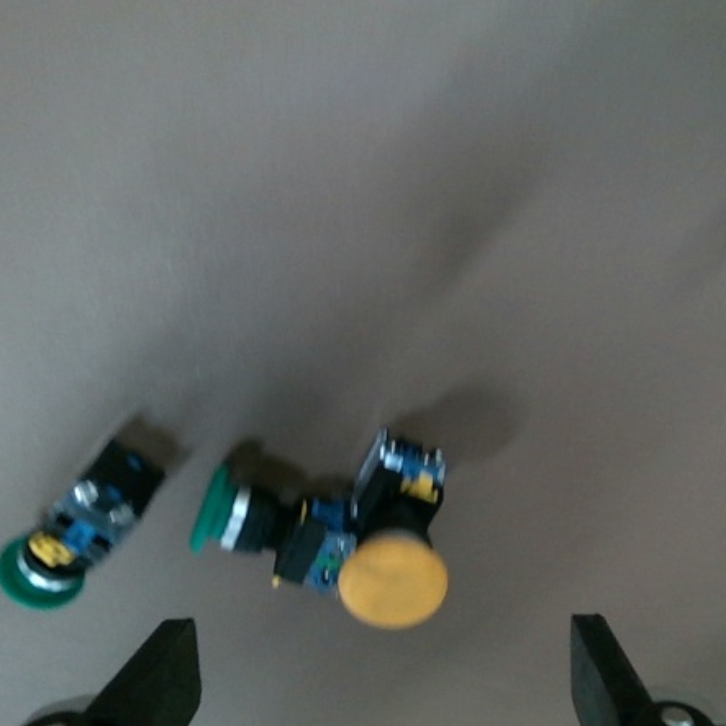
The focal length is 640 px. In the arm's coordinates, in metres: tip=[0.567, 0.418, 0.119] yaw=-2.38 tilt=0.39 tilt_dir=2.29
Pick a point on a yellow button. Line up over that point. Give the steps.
Yellow button: at (395, 577)
Going straight down, the gripper lands at: (401, 397)
Gap right in the image ≈ 0.000 m
Gap up in the image ≈ -0.030 m
Image right, in the arm's axes = (cos(yaw), sin(yaw)) = (cos(-2.38), sin(-2.38)) = (-0.724, -0.690)
Image up, in the arm's axes = (-sin(yaw), cos(yaw)) = (0.690, -0.724)
Move = gap right × image right + gap up × image up = 0.000 × (-0.724, -0.690) + (-0.030) × (0.690, -0.724) = (-0.021, 0.022) m
Goal = tip + move = (0.567, 0.418) + (-0.021, 0.022) = (0.546, 0.440) m
Distance to move = √((-0.021)² + 0.022²) = 0.030 m
Lined up before the move (within 0.02 m)? 0.030 ≥ 0.02, so no
